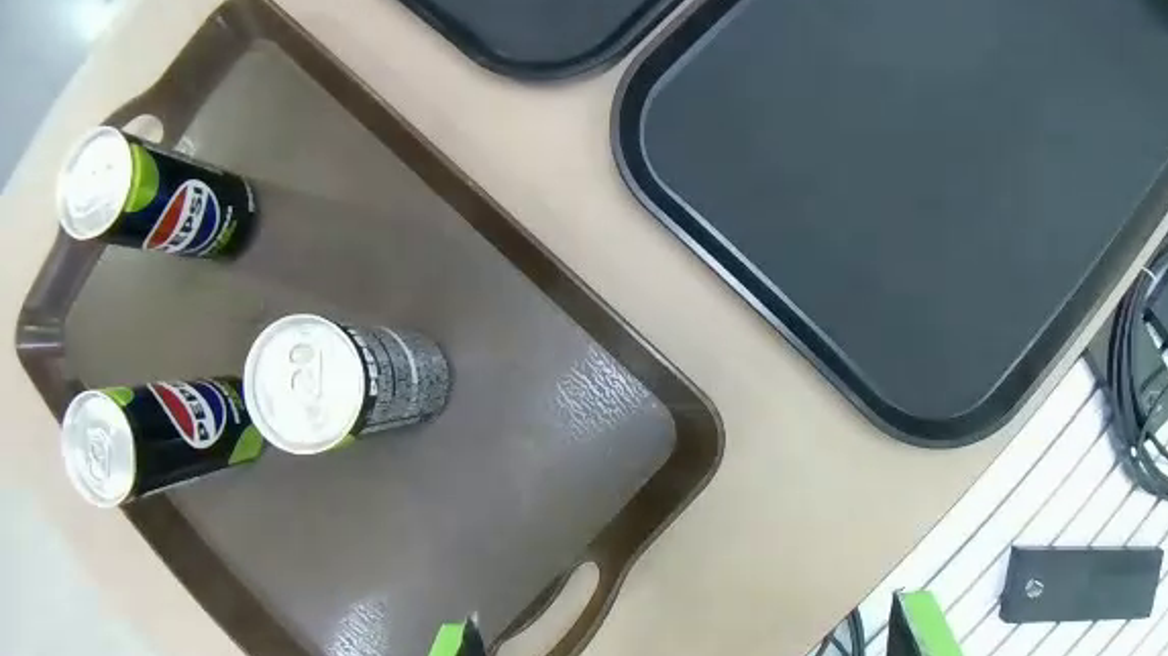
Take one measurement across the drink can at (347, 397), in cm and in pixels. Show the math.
Physical span ≈ 4.3 cm
Endpoints: (347, 324), (347, 441)
Apparent span = 441 - 324 = 117 px
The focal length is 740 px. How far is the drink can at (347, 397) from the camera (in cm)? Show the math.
Distance = focal length · physical span / apparent span = 740 · 4.3 / 117 = 27.2 cm
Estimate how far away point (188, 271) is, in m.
0.370
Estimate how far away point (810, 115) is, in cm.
35.5
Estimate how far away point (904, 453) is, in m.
0.372
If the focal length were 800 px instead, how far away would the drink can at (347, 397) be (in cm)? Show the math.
Distance = focal length · physical span / apparent span = 800 · 4.3 / 117 = 29.4 cm
